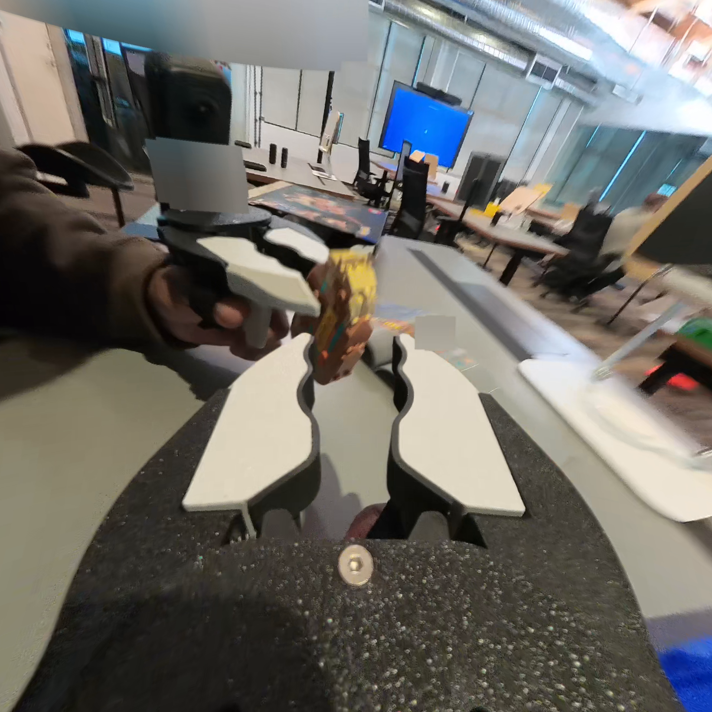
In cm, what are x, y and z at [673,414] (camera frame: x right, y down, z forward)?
(231.6, 42.7, 218.3)

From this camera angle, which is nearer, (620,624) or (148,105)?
(620,624)

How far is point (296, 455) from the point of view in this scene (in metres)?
0.073

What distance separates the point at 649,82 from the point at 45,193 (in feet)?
24.797

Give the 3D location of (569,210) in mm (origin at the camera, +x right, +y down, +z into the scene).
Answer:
(2975, -2034, 4180)

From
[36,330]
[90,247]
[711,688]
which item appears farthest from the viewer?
[36,330]

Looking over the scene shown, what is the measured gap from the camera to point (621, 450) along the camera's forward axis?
0.330 metres

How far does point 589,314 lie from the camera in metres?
3.566

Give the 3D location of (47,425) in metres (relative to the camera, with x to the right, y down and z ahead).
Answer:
(-0.212, 0.048, 0.205)

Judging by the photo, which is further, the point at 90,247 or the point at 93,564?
the point at 90,247

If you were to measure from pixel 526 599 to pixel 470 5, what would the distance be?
6.330 meters

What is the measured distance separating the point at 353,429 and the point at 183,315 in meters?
0.169

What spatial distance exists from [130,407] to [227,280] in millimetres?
148

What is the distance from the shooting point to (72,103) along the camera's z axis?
2830 mm

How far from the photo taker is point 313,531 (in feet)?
0.635

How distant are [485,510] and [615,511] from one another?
0.305m

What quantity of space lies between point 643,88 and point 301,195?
728.4 centimetres

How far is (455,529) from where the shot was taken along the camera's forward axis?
65 mm

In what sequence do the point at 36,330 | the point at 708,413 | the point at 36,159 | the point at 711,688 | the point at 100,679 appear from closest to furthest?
1. the point at 100,679
2. the point at 711,688
3. the point at 36,330
4. the point at 36,159
5. the point at 708,413

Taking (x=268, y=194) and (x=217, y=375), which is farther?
(x=268, y=194)

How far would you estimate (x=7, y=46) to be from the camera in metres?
2.134

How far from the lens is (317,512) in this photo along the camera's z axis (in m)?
0.203

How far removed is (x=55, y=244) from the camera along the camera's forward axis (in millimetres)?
246
